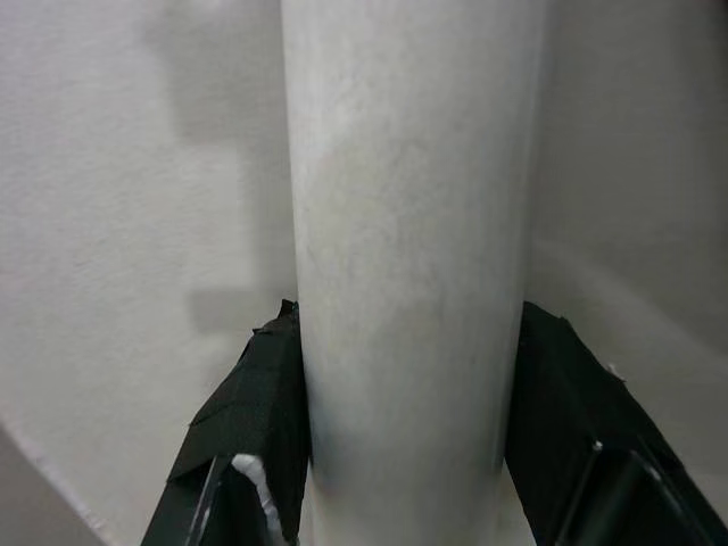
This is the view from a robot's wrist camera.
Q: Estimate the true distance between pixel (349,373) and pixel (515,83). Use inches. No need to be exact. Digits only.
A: 2
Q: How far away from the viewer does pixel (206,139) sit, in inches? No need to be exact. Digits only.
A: 4
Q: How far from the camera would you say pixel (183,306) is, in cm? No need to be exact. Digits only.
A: 11
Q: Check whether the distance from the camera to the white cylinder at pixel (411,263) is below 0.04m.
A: No.
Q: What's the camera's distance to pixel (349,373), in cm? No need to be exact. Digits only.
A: 7
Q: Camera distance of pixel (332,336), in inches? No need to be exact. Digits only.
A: 3
